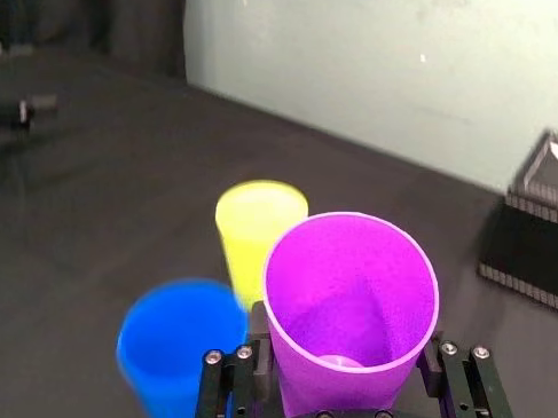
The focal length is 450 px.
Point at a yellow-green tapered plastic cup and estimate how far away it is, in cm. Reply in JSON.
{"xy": [257, 211], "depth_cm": 32.6}
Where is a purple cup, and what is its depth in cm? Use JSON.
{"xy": [351, 289], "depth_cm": 18.6}
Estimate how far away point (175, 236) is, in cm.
41.1
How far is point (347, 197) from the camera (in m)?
0.48
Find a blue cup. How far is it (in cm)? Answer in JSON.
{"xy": [183, 320], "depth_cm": 26.2}
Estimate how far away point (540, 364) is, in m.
0.32
